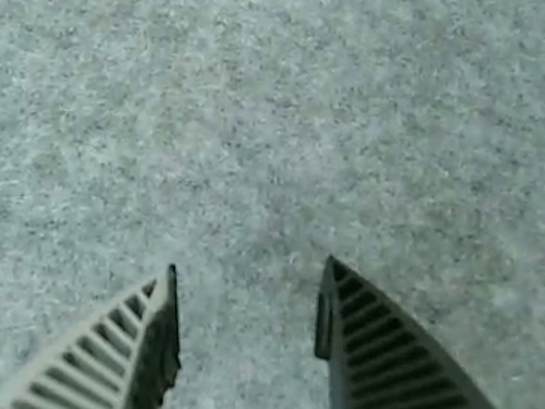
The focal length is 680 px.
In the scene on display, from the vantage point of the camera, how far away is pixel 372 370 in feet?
0.336

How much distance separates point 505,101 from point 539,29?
1.04 inches

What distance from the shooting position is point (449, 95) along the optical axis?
20.8 centimetres

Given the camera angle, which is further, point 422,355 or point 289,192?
point 289,192

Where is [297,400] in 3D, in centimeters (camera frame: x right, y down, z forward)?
(0.7, 5.4, 19.1)

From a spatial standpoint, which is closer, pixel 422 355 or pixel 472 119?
pixel 422 355

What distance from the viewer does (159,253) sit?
18.7cm

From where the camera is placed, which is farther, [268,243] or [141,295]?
[268,243]

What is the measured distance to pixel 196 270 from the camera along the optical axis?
0.188m

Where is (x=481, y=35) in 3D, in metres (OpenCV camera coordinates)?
(0.064, -0.052, 0.212)

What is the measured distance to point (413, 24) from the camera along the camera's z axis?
0.686 ft

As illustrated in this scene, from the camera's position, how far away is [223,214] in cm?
19.2

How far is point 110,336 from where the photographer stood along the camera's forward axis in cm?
11.0

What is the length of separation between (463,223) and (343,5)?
7.5 centimetres

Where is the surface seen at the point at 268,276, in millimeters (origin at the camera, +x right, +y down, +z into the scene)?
(-1, 20, 193)

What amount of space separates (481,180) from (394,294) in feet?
0.142

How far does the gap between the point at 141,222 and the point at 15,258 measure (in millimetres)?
35

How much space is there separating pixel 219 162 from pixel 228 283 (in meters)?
0.034

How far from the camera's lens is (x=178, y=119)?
7.62 inches

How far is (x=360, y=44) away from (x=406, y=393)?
132 millimetres

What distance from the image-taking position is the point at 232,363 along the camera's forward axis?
18.8 centimetres
